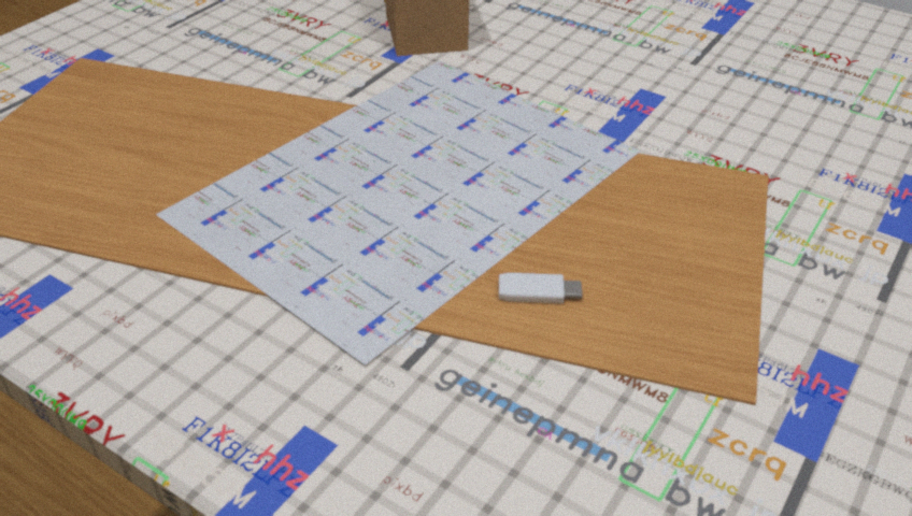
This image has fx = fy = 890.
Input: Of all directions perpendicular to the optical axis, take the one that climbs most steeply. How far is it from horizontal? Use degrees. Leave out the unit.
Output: 49
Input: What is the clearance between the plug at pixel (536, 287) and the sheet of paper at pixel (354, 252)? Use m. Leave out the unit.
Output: 0.013
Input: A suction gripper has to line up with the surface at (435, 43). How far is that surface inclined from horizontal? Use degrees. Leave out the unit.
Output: 90
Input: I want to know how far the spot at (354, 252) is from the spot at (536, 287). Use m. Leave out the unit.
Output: 0.126
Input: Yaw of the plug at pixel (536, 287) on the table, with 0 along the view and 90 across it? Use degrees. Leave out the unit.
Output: 88
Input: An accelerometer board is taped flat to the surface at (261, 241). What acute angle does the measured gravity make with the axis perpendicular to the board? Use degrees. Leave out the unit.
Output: 0
